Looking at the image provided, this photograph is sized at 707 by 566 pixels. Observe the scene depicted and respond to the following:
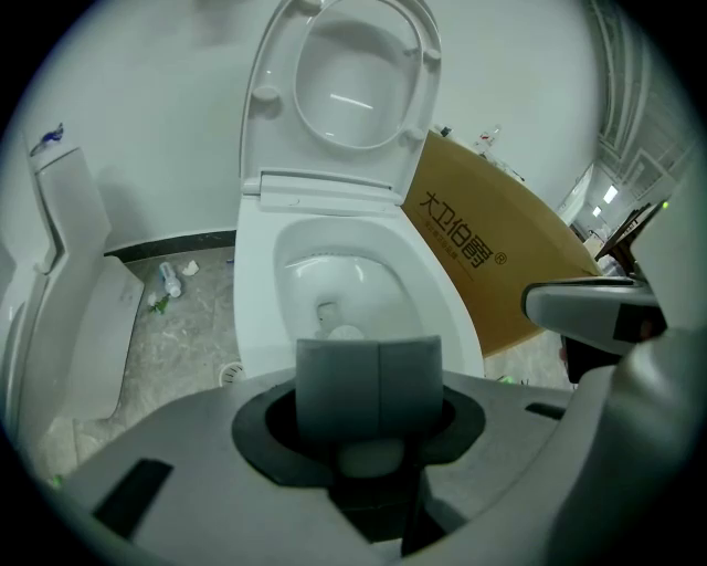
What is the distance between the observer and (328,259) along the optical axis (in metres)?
0.418

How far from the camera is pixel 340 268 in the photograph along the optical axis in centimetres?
43.8

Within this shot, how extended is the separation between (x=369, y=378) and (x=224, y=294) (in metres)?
0.730

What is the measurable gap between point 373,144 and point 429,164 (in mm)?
367

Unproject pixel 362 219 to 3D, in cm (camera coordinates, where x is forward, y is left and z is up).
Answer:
(34.6, -1.7, 13.4)

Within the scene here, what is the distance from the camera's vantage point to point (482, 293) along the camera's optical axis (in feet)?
1.459

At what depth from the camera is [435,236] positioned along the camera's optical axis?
1.884 feet

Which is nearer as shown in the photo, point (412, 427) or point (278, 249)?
point (412, 427)

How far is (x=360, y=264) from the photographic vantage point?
443 mm

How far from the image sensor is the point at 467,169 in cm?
41.4

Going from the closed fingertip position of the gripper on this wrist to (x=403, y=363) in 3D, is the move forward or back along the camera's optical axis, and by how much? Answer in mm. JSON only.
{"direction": "back", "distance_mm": 40}

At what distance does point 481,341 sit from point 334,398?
60.0cm

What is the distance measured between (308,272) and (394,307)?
0.227m

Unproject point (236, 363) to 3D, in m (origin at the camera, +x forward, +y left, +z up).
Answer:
(0.394, 0.340, -0.236)

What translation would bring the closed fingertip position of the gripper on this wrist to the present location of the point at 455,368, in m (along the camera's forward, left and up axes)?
(0.095, -0.138, -0.074)

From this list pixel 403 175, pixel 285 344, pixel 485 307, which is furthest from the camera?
pixel 485 307

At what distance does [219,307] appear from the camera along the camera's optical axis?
534 millimetres

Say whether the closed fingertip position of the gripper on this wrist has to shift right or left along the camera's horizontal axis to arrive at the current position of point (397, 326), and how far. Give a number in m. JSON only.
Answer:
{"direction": "right", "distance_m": 0.093}

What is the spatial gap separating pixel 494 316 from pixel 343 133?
63.2 centimetres

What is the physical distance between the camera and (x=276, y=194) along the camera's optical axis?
27.6 centimetres

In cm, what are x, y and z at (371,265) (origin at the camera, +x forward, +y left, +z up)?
(43.7, -4.4, 4.1)

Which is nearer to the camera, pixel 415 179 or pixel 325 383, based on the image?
pixel 325 383

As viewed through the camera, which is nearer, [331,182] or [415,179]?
[331,182]

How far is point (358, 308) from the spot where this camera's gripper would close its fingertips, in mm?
356

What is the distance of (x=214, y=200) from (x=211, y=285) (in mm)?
348

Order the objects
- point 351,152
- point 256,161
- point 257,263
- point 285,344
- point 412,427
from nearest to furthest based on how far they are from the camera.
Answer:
point 412,427, point 285,344, point 257,263, point 256,161, point 351,152

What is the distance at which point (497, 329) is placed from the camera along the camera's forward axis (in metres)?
0.407
